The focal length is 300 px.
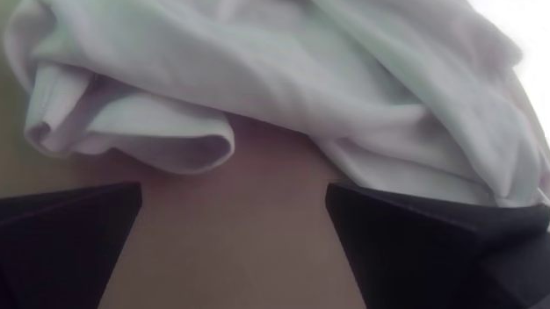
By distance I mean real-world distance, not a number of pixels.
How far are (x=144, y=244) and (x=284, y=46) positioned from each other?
0.485ft

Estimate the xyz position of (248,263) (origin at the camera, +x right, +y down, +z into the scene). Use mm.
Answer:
(-14, 62, 162)

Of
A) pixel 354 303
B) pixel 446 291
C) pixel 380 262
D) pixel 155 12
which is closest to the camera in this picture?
pixel 446 291

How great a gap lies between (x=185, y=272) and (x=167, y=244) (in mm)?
19

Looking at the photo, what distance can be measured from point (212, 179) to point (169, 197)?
27 mm

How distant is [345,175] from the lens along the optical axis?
187 mm

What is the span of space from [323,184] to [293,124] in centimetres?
4.3

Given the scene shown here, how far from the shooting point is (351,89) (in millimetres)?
191

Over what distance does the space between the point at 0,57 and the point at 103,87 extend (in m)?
0.145

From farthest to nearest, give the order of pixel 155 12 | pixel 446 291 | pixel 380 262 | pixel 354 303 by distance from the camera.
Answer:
pixel 354 303
pixel 155 12
pixel 380 262
pixel 446 291

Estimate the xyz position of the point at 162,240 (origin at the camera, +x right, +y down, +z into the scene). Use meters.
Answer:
(-0.061, 0.050, 0.156)

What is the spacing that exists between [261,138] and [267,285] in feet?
0.292

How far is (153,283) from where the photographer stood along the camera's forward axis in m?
0.147

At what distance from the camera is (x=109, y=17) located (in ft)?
0.390

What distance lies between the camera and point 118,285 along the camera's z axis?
5.58 inches

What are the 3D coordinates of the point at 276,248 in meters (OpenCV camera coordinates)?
(0.002, 0.054, 0.168)

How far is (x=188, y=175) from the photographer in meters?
0.169

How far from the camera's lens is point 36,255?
0.154 ft

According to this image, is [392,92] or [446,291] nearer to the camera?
[446,291]

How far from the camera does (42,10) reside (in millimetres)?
114

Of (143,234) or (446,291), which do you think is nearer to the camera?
(446,291)

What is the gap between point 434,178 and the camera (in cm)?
19.1

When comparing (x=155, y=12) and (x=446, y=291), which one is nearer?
(x=446, y=291)
